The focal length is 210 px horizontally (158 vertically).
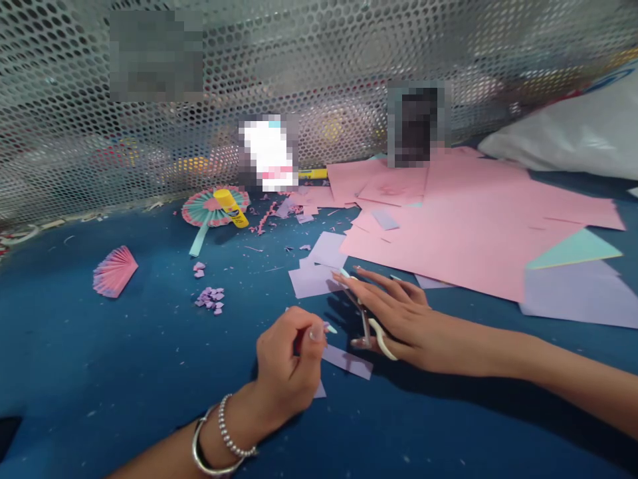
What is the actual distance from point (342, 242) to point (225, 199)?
19.9 centimetres

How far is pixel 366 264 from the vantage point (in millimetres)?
316

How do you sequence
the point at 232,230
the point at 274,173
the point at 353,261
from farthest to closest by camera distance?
1. the point at 274,173
2. the point at 232,230
3. the point at 353,261

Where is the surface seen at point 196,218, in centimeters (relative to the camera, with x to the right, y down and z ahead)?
(-23.6, -5.5, 36.8)

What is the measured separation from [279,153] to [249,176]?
0.091 metres

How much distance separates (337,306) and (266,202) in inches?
10.93

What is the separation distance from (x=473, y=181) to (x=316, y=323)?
0.421m

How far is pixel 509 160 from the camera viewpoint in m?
0.453

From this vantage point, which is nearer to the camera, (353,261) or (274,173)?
(353,261)

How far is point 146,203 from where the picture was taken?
0.414 metres

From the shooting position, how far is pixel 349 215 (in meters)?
0.377

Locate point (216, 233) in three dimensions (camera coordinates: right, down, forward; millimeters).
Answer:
(-189, -15, 356)

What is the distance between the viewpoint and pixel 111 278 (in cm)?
28.3

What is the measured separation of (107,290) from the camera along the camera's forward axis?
271mm

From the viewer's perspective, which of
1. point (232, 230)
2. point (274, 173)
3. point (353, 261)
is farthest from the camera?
point (274, 173)

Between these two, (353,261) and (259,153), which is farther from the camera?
(259,153)

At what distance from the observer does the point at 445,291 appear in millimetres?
292

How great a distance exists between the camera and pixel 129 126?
868mm

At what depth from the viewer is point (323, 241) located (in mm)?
343

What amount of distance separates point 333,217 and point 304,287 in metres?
0.167

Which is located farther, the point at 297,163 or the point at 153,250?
the point at 297,163

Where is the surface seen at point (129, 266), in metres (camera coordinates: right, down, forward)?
(-0.324, 0.063, 0.302)

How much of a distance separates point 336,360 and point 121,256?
39.6 centimetres
